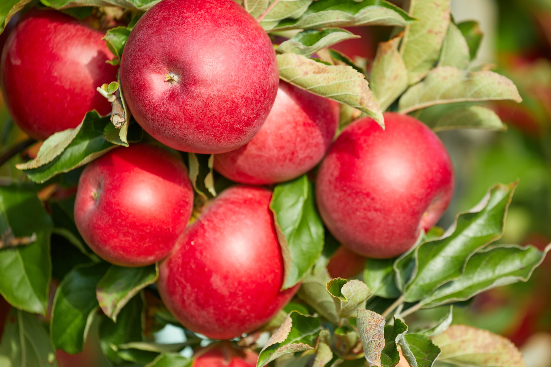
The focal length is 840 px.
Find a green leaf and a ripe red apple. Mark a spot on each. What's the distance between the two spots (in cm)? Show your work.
Green leaf: at (348, 14), depth: about 39.2 cm
Ripe red apple: at (227, 267), depth: about 40.4 cm
Difference in the image plane: about 13.2 cm
Depth difference = 40.4 - 39.2 = 1.2 cm
Straight-line distance = sqrt(difference in the image plane^2 + depth difference^2) = sqrt(13.2^2 + 1.2^2) = 13.3 cm
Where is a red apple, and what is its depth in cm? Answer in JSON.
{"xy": [199, 73], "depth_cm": 35.9}
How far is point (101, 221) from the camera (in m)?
0.387
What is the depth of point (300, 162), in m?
0.416
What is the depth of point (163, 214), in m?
0.394
